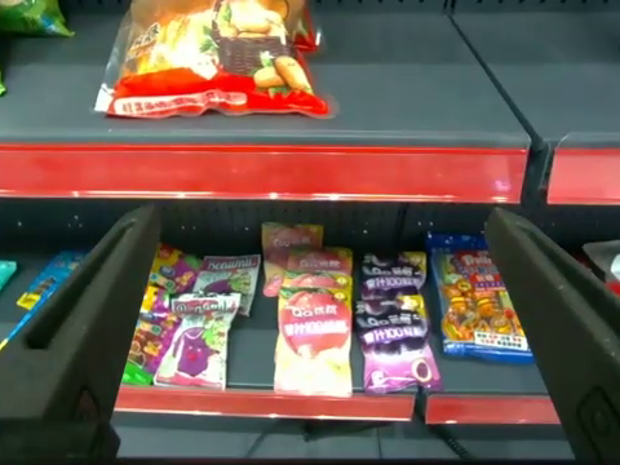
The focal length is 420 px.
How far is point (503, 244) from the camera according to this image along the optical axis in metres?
0.119

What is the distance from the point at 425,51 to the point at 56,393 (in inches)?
17.79

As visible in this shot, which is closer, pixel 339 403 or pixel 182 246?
pixel 339 403

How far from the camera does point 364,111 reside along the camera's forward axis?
1.104 feet

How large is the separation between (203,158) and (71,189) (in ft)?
0.347

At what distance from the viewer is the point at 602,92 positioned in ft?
1.218

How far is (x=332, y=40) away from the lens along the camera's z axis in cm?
45.4

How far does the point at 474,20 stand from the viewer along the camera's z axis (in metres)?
0.501

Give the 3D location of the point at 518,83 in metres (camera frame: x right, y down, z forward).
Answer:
(0.185, -0.133, 0.384)

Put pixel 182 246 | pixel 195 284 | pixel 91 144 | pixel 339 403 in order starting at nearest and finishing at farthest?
pixel 91 144
pixel 339 403
pixel 195 284
pixel 182 246

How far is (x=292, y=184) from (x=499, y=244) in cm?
20.0

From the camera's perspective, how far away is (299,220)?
75.9cm

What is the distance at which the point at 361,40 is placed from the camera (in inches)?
17.89

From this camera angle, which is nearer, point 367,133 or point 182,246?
point 367,133

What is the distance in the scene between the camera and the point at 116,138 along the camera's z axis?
302mm

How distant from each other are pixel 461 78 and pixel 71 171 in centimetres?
33.9

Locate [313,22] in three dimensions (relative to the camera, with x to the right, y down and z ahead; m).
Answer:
(0.003, -0.216, 0.436)

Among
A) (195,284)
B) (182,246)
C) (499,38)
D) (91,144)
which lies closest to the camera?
(91,144)

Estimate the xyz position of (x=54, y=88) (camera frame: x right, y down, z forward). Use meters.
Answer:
(-0.229, -0.129, 0.369)

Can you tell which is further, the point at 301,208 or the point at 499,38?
the point at 301,208

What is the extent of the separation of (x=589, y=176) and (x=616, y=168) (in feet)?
0.062

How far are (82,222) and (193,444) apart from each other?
513mm

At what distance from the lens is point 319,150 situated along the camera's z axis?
30.1cm
